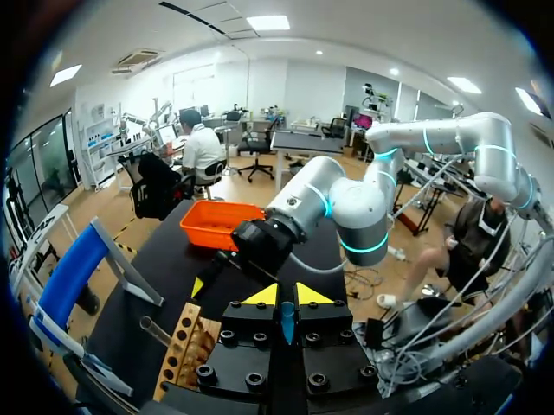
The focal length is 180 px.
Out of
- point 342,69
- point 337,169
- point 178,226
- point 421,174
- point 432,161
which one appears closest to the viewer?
point 337,169

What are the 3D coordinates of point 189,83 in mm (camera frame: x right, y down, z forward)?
(-2921, -4023, 3867)

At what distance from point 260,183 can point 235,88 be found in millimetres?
3549

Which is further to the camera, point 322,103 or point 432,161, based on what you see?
point 322,103

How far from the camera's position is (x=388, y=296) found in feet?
3.883

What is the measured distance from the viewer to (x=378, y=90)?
376.9cm

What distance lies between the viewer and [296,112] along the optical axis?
4397 millimetres

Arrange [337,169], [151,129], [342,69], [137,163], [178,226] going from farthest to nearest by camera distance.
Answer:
1. [342,69]
2. [151,129]
3. [137,163]
4. [178,226]
5. [337,169]

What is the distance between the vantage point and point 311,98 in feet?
13.582

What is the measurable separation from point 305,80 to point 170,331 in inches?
208.71

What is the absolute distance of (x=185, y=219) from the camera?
534 mm

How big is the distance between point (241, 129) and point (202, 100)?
7.518 ft

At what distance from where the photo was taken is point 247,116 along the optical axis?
3.664m

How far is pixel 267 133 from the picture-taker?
247.8 cm

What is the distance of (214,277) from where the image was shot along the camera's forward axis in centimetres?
28.3

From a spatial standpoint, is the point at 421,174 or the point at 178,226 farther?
the point at 421,174

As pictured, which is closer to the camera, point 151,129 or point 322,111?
point 151,129

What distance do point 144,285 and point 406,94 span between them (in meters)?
6.330

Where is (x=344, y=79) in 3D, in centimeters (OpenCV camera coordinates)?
(155.7, -368.2, 375.5)

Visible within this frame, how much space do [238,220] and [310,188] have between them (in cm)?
37.8

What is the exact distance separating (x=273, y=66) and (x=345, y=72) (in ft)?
6.388

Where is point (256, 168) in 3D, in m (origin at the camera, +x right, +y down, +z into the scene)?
(-0.453, -0.748, 2.743)

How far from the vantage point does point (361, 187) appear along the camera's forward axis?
28.8 cm
